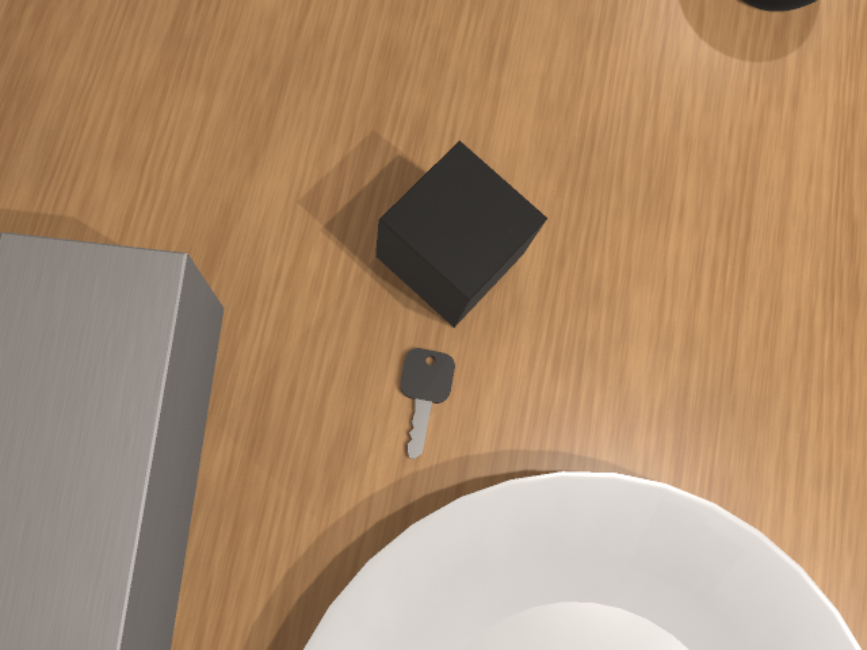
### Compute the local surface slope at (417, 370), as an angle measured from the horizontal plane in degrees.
Approx. 0 deg.

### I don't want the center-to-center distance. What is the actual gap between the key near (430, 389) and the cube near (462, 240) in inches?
Approx. 0.5 in.

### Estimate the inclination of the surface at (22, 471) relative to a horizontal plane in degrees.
Approx. 0 deg.

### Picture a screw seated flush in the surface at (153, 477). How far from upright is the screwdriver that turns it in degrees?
Approx. 88 deg.

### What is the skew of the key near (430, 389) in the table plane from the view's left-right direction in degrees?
Approx. 79 deg.

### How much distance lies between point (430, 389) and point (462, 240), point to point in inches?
Approx. 2.6 in.

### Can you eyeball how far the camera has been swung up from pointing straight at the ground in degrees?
Approx. 14 deg.

